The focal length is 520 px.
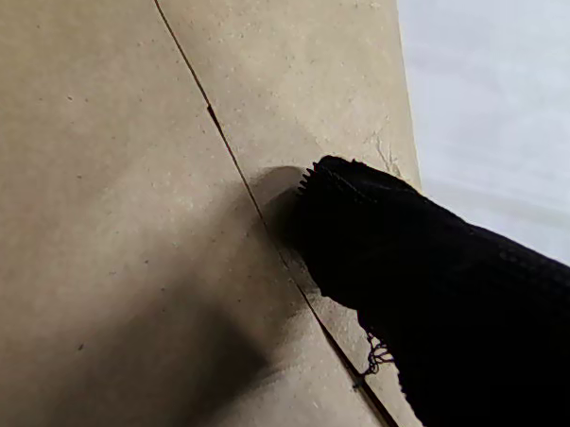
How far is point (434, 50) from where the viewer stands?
0.544 meters

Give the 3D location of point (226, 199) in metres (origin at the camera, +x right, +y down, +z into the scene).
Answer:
(-0.012, -0.003, 0.106)

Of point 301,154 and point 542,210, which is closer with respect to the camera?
point 301,154

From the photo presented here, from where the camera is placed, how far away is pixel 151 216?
9.5 centimetres

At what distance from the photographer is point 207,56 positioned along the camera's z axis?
0.367ft

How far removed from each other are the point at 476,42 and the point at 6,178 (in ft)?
1.815

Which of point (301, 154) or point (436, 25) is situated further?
point (436, 25)

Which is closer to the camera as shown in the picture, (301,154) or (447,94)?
(301,154)

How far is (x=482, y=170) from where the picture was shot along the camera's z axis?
1.804 ft

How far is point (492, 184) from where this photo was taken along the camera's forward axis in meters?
0.552

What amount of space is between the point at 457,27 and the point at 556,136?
153mm

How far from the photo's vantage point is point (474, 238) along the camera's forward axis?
0.076 meters

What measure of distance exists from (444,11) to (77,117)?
0.531 metres

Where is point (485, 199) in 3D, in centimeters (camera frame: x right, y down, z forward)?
(20.4, -1.4, 55.1)

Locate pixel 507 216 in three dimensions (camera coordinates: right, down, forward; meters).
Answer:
(0.227, 0.003, 0.556)

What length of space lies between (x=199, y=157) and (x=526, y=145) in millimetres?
528

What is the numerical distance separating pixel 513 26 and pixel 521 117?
0.308 ft

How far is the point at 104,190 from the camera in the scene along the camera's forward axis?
0.090 meters

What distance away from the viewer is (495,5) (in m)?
0.550

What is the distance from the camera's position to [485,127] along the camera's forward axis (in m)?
0.551

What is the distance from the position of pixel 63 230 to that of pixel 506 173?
54.2 cm
